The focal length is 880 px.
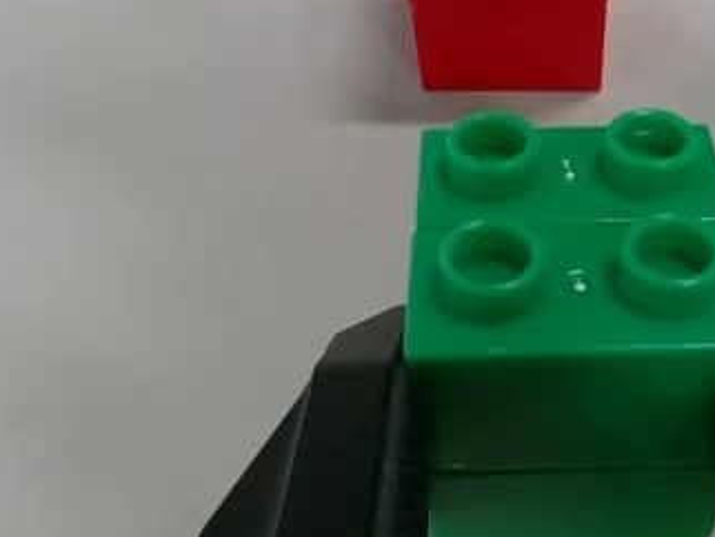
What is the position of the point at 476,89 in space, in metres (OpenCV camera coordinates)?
(0.020, -0.030, 0.145)

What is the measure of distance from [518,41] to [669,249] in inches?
2.63

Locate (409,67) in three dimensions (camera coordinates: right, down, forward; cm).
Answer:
(0.9, -3.4, 14.9)

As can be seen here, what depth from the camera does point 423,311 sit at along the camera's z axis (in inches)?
3.15

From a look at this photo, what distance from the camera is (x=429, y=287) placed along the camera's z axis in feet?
0.27

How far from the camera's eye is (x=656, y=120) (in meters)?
0.09

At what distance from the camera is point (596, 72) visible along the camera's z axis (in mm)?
138

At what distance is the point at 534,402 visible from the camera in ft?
0.26

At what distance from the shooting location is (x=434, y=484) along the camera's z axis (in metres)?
0.09

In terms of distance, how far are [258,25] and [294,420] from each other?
10.1 cm

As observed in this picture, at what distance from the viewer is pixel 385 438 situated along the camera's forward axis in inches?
2.72

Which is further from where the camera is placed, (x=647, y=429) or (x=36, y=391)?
(x=36, y=391)

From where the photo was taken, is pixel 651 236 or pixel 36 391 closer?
pixel 651 236

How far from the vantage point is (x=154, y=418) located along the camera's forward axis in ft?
0.37

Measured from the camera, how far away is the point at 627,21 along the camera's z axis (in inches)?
5.71

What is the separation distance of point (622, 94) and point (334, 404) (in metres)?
0.09

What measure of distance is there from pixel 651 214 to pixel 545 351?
20 millimetres

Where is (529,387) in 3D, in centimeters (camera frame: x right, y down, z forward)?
(1.5, 1.1, 7.7)

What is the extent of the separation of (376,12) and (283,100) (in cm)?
2.6

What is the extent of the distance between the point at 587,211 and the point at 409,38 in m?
0.08
